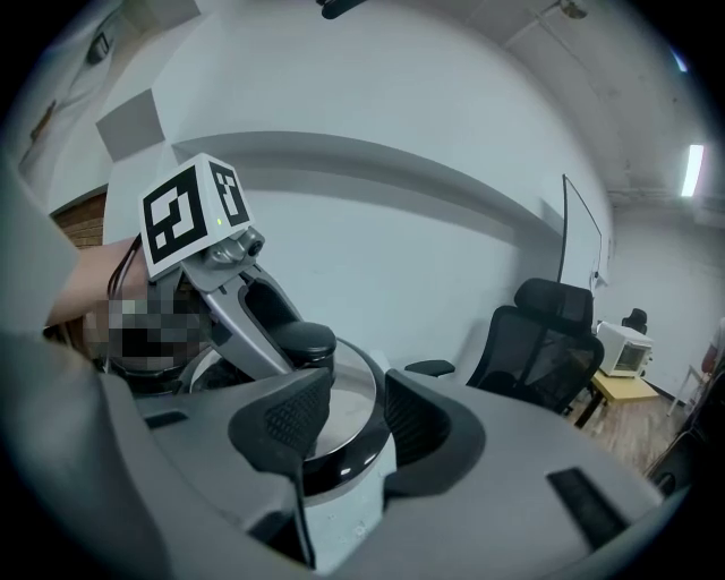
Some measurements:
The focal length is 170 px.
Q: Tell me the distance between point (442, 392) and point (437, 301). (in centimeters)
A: 75.7 centimeters
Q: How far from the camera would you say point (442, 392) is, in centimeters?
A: 7.2 centimeters
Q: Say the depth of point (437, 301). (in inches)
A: 29.9 inches
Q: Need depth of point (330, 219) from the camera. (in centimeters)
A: 60.1 centimeters
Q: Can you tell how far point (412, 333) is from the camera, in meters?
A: 0.766 meters
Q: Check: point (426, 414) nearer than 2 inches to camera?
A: No
